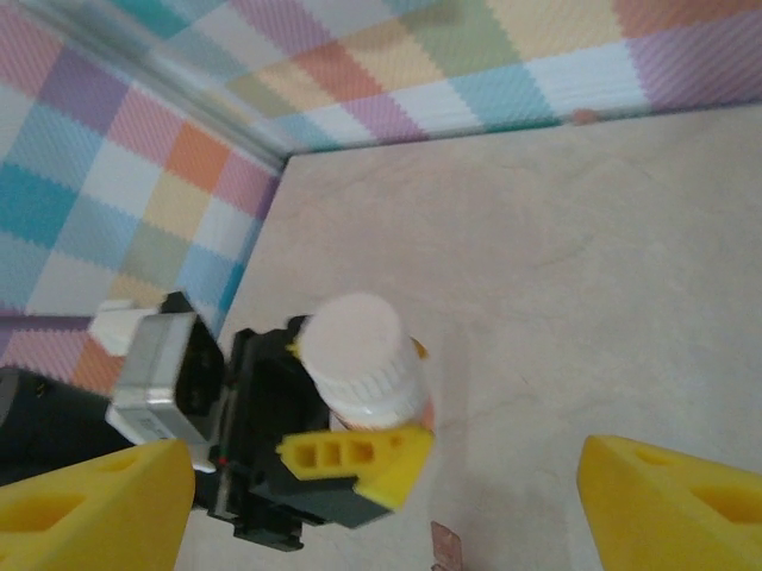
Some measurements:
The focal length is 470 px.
- Would you say the rounded white cap at pixel (358, 356) is less than 3 cm from the gripper's fingertips? Return a boolean.
- false
